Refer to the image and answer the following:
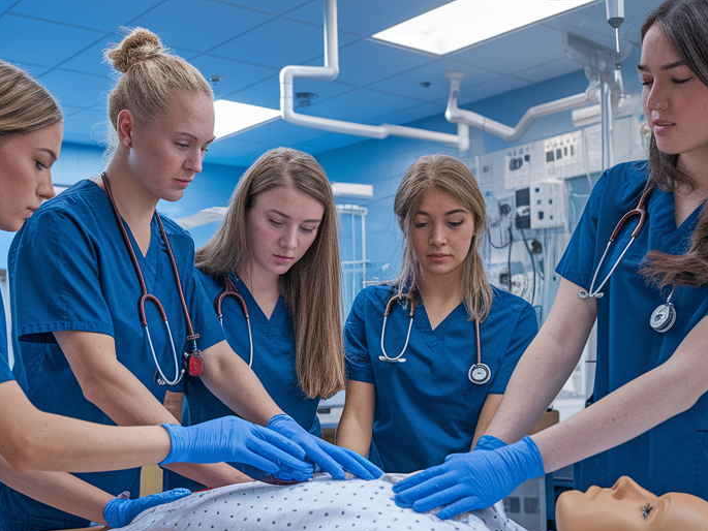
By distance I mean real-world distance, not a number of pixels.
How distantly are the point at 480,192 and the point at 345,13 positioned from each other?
2682 mm

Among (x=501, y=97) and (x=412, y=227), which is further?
(x=501, y=97)

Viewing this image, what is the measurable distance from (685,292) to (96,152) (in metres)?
5.79

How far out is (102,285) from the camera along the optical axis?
150 centimetres

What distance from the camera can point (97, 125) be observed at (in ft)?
7.14

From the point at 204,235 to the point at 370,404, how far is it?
190 inches

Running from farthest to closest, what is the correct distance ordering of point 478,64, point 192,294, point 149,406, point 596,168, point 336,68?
point 478,64 → point 336,68 → point 596,168 → point 192,294 → point 149,406

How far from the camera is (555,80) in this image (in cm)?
544

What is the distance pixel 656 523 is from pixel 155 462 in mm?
635

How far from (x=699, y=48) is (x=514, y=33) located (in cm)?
351

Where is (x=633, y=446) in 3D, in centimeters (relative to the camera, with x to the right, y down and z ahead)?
(42, 28, 135)

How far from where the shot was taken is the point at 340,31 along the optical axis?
183 inches

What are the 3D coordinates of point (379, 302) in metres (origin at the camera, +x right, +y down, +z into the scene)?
(0.06, 0.08, 1.96)

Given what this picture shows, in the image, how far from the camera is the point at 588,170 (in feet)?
11.1

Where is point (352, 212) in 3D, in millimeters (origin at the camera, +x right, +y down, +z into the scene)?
(-7, -249, 4192)

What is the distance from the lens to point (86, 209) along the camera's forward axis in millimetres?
1543

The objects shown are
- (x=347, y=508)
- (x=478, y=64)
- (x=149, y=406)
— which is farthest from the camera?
(x=478, y=64)

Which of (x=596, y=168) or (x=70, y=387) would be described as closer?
(x=70, y=387)

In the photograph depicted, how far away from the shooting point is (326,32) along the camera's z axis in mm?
3822

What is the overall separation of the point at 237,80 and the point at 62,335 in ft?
13.3

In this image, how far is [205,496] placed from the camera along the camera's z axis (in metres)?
1.28

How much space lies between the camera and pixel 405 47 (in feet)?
15.9
